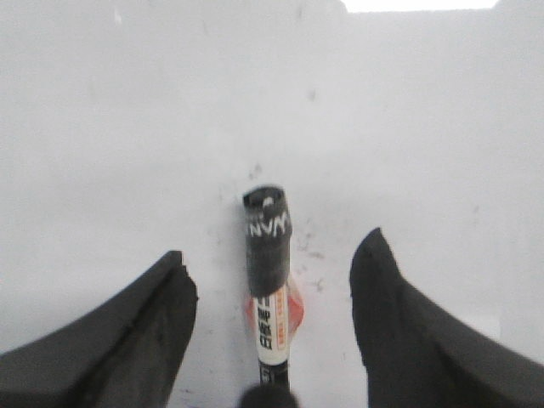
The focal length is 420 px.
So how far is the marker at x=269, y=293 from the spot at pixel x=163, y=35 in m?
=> That's roughly 0.118 meters.
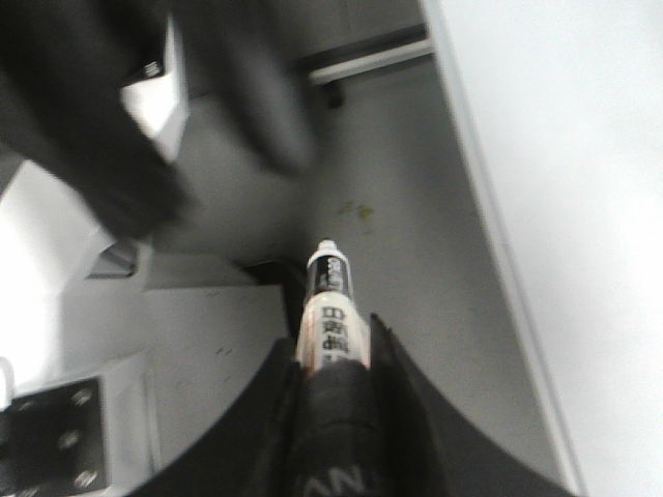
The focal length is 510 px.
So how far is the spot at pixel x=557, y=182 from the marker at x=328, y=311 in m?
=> That's roughly 0.307 meters.
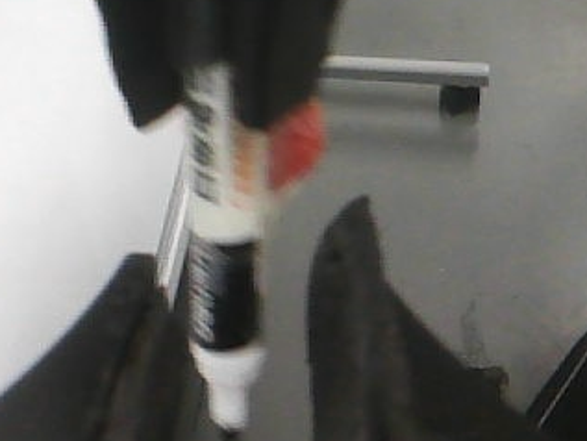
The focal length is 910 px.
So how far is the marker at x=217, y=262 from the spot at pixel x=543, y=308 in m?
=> That's roughly 1.077 meters.
